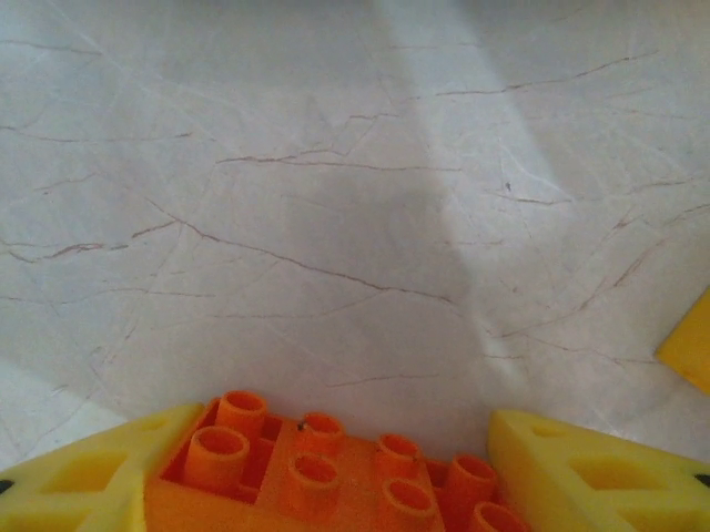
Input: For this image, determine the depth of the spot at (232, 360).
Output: Approx. 3.7 in
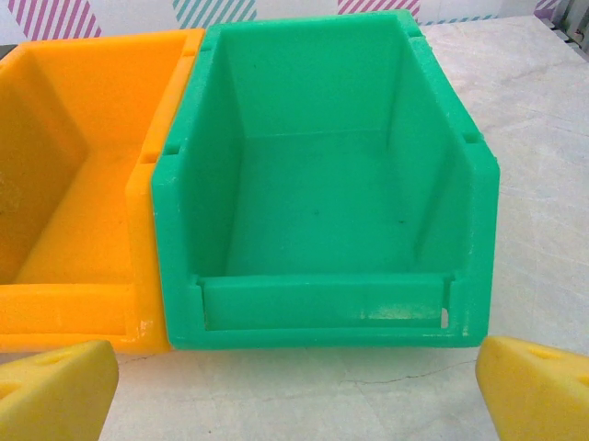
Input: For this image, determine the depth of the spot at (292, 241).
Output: Approx. 8.1 in
